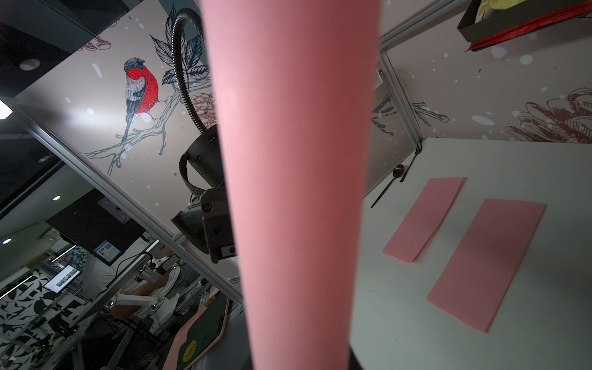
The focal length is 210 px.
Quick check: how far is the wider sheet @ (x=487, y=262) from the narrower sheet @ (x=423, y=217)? approx. 190 millimetres
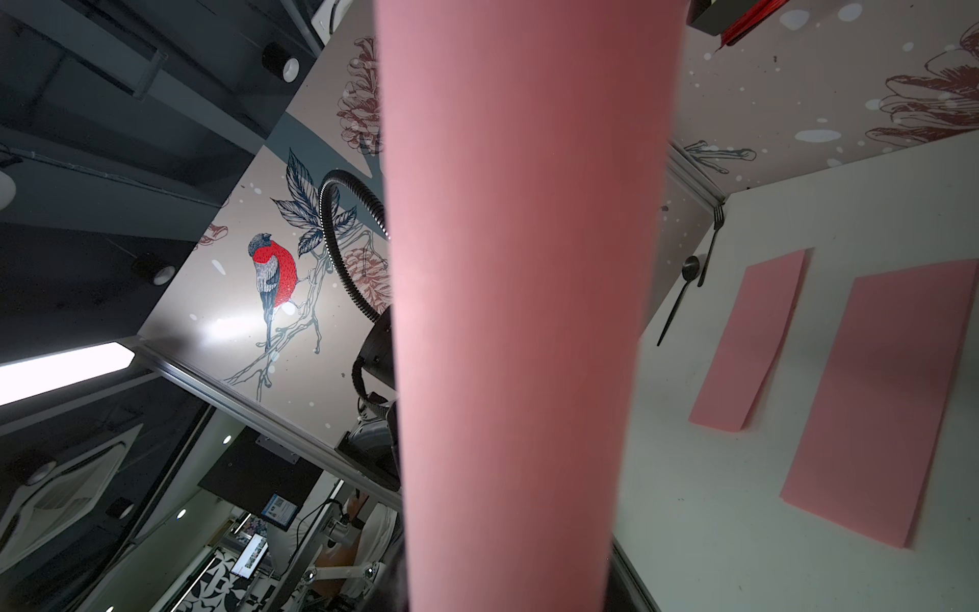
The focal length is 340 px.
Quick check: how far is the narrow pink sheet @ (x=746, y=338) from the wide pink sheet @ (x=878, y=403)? approx. 193 millimetres
